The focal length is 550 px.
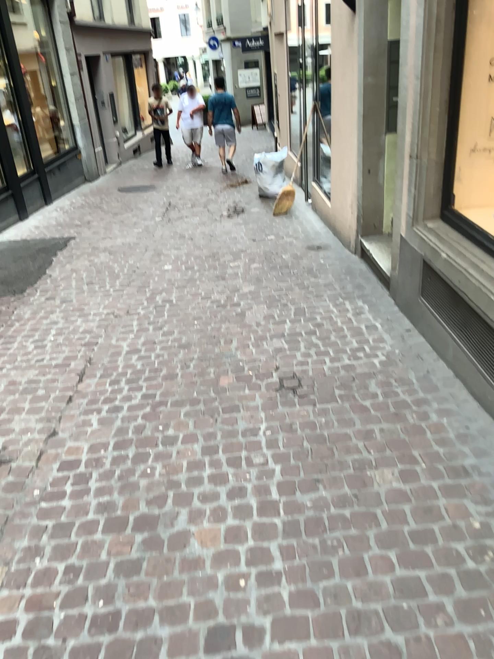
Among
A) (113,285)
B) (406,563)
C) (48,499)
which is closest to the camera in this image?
(406,563)

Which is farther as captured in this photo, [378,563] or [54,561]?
[54,561]

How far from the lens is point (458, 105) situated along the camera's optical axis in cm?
313

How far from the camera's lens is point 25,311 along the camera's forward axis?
430 centimetres

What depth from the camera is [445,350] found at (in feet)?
10.0

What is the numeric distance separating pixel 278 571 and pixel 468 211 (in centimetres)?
238

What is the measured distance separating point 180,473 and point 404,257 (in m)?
2.07

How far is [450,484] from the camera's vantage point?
6.95ft

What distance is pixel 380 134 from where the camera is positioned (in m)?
4.48

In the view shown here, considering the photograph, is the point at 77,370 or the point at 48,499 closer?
the point at 48,499

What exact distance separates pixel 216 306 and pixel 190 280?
2.23ft

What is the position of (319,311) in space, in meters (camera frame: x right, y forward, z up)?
(0.51, 3.83, 0.08)

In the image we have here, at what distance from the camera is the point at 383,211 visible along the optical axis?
15.0 ft

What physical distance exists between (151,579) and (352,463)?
0.93 m

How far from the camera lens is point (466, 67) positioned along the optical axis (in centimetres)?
302

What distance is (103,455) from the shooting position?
8.31 ft

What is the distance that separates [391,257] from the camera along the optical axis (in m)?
3.96

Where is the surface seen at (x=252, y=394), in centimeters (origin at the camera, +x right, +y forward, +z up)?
(3, 291, -38)

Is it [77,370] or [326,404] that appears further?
[77,370]

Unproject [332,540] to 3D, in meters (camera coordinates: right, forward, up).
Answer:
(0.30, 1.93, -0.77)

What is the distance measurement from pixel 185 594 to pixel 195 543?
0.22m

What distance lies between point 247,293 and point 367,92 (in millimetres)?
1907

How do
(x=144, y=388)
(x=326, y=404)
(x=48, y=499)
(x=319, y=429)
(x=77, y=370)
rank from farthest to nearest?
(x=77, y=370) → (x=144, y=388) → (x=326, y=404) → (x=319, y=429) → (x=48, y=499)
